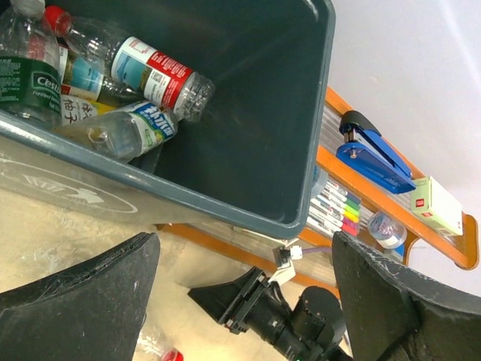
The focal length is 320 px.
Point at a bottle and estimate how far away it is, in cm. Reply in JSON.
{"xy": [124, 58], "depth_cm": 40.0}
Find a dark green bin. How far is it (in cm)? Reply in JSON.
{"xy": [228, 173], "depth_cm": 36.6}
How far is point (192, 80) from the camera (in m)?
0.420
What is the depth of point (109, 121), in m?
0.398
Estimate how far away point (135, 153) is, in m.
0.418
